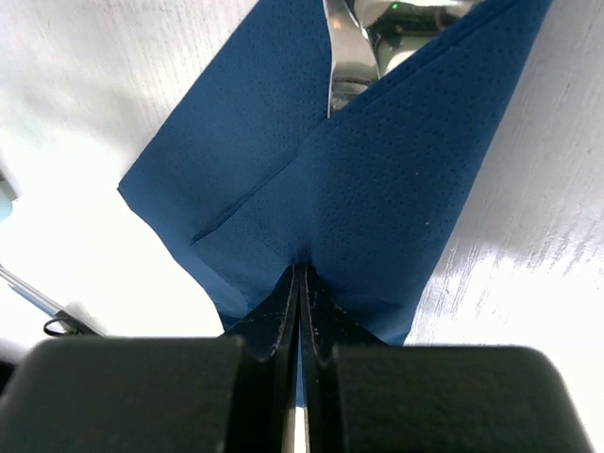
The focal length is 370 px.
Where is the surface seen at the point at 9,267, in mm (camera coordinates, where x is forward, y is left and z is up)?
(499, 403, -62)

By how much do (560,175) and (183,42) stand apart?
11.3 cm

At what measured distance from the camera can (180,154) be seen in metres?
0.154

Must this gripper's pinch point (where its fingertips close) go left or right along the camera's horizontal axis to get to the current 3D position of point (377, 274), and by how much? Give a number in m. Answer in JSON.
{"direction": "right", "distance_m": 0.029}

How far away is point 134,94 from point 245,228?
0.071 metres

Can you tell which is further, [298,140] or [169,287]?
[169,287]

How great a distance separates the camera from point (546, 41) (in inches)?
2.67

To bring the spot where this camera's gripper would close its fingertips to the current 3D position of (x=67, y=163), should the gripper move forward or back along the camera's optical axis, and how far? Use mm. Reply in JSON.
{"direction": "forward", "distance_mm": 70}

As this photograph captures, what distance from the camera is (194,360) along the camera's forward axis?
0.102ft

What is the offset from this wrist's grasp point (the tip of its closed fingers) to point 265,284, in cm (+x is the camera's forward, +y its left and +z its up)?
(2.3, 1.6, -1.1)

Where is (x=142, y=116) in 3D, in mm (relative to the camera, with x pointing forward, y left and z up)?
(155, 67, 45)

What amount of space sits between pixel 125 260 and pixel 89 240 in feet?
0.133

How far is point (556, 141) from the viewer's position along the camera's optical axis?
76 millimetres

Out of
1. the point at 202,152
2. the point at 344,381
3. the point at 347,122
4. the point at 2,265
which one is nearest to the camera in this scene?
the point at 344,381

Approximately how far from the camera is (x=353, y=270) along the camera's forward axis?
0.435ft

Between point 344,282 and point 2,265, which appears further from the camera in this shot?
point 2,265

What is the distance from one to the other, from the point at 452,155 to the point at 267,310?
0.201ft

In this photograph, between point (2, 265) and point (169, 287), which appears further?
point (2, 265)

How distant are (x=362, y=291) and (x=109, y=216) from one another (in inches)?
6.98

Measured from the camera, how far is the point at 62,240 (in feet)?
1.016

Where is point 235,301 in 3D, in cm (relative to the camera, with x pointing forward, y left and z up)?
(19.9, 3.6, -4.2)

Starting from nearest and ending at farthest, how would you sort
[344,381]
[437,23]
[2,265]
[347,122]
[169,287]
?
[344,381] < [437,23] < [347,122] < [169,287] < [2,265]

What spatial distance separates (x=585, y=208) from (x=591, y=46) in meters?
0.035

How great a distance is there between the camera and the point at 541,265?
9.6 cm

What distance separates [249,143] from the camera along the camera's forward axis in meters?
0.129

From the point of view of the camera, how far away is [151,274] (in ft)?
0.830

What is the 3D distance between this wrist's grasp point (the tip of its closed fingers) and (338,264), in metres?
0.022
